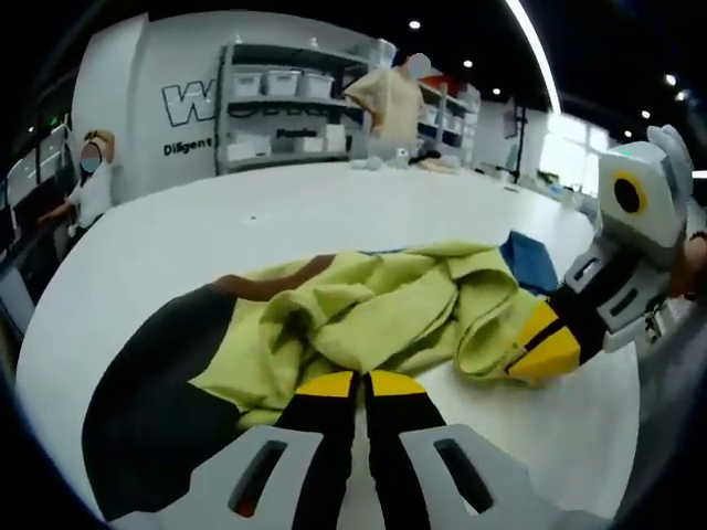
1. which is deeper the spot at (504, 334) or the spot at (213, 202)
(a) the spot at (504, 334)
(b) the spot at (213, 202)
b
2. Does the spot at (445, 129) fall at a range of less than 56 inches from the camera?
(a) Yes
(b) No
b
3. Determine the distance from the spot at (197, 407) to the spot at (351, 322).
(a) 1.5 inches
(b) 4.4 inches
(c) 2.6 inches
b
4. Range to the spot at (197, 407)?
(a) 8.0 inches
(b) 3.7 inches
b
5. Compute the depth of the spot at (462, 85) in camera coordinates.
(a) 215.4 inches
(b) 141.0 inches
b
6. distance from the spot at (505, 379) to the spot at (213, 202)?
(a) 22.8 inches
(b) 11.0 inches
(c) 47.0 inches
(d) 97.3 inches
a
